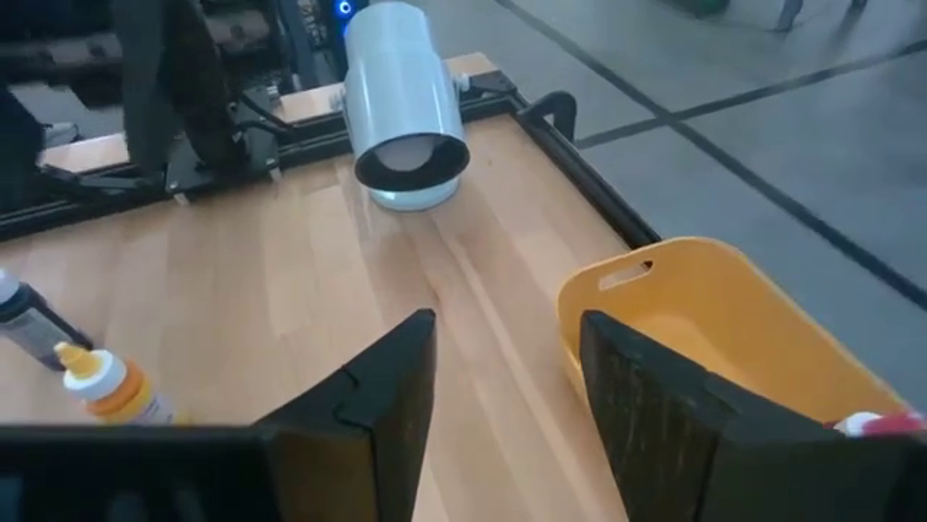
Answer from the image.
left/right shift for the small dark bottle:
Left 0.339 m.
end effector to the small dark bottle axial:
0.221 m.
